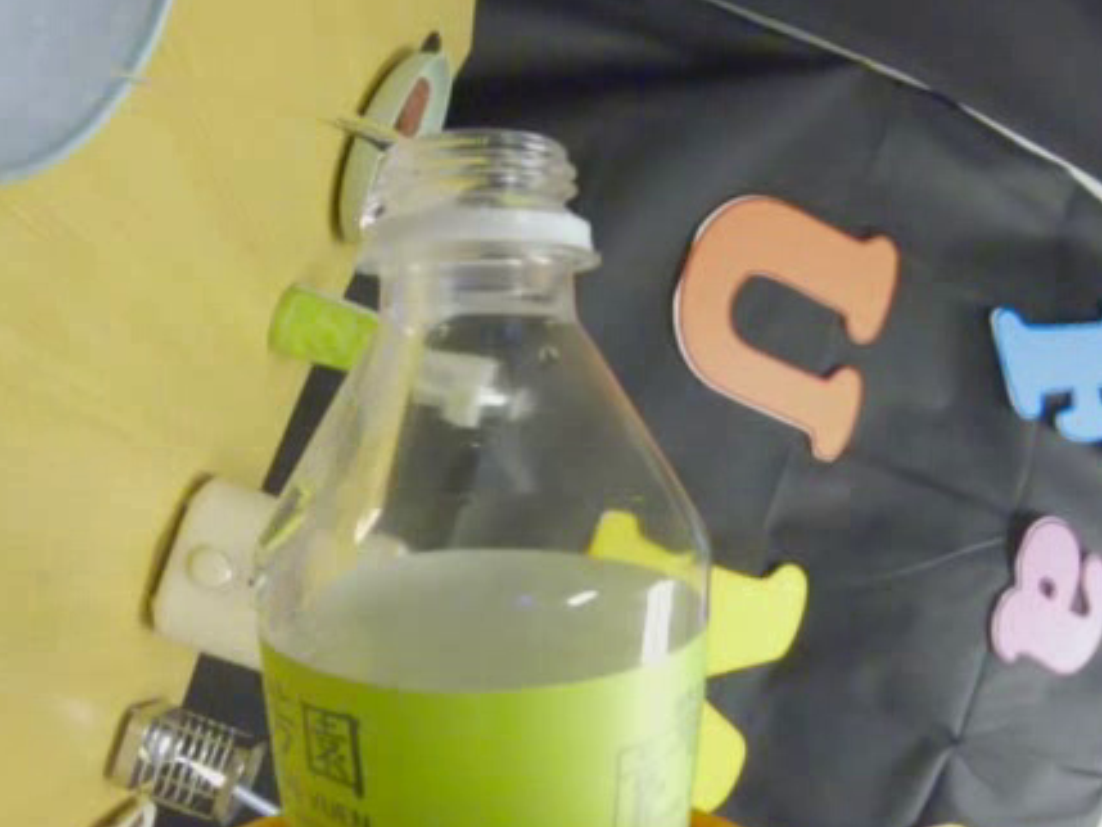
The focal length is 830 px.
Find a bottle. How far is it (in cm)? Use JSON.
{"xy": [486, 548], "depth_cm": 9.1}
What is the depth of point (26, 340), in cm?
36.1
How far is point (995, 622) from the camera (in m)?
0.954
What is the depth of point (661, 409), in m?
0.905
